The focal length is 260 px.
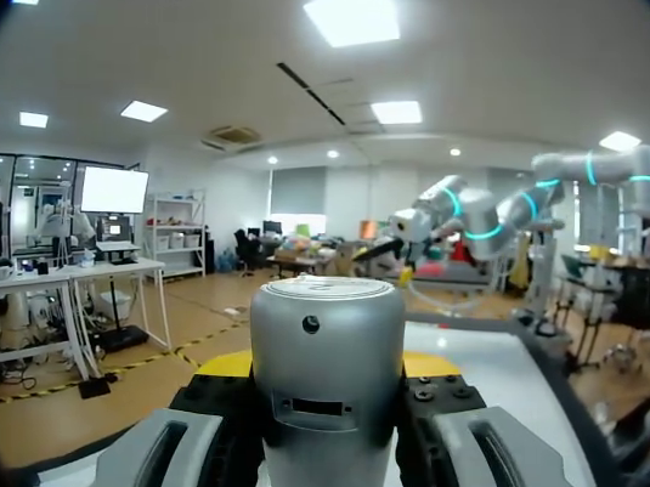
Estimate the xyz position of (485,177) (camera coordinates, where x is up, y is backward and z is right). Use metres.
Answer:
(1.355, -4.447, 3.295)

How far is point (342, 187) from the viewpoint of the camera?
5.484 m

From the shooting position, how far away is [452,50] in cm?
157.5

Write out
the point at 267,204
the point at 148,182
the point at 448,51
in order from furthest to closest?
the point at 267,204
the point at 148,182
the point at 448,51

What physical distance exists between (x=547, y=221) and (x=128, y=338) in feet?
11.733

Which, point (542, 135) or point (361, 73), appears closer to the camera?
point (361, 73)

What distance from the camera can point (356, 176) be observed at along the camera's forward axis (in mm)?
5364

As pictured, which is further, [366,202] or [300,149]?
[366,202]

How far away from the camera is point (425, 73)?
6.688 feet

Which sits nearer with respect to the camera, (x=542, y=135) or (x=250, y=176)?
(x=542, y=135)

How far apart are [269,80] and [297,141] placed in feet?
6.497

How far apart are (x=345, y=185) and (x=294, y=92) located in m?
2.935

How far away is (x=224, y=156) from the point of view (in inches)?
198.90

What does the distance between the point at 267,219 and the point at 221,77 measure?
4254 millimetres

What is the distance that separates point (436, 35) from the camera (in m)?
1.439

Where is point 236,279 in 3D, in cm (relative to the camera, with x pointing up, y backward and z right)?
(-68.8, -463.1, -167.4)

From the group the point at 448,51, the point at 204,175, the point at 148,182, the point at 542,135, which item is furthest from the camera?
the point at 204,175

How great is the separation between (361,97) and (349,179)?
2.692m

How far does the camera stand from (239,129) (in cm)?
379.3

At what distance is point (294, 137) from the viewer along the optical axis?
4.289 metres

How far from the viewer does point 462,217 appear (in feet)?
1.931

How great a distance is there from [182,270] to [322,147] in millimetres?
3454

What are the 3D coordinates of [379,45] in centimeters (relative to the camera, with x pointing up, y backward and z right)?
(172.9, -171.9, 46.2)
